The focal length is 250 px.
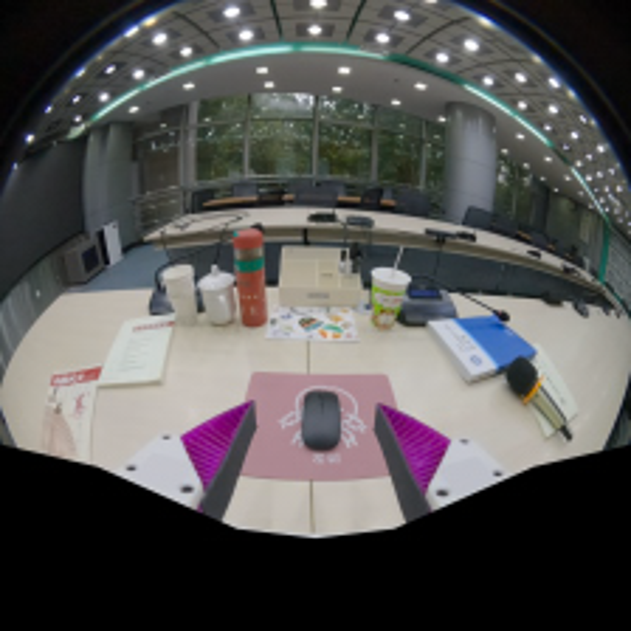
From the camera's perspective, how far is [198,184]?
4.232 meters

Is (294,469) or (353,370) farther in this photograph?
(353,370)

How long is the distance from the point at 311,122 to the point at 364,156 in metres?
1.379

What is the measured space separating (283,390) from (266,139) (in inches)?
205.55

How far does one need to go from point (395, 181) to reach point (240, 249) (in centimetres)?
555.5

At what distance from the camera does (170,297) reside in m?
0.523

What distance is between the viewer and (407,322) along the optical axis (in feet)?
1.972

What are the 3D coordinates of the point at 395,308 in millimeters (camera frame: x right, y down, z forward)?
(183, -14, 545)

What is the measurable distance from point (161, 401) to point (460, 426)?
539 millimetres

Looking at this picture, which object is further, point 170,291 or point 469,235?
point 469,235

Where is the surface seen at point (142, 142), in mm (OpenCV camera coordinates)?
(-3820, -3792, 3211)

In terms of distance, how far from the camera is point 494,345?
0.494m

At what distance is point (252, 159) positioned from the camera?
13.724 feet

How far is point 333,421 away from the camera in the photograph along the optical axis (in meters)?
0.340

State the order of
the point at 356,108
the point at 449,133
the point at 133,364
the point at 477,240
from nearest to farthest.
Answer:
the point at 133,364, the point at 477,240, the point at 449,133, the point at 356,108

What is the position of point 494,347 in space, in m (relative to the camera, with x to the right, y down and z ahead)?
(0.440, 0.082, 0.485)

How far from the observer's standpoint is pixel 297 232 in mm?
1632

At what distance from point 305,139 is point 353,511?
214.55 inches

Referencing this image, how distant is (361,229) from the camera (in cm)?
160.7

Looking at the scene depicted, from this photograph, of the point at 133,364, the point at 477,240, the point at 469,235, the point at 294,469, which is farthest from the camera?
the point at 477,240

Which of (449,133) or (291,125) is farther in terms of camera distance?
(291,125)

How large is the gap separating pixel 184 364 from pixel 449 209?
4298mm

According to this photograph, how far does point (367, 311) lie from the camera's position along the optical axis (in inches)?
26.14
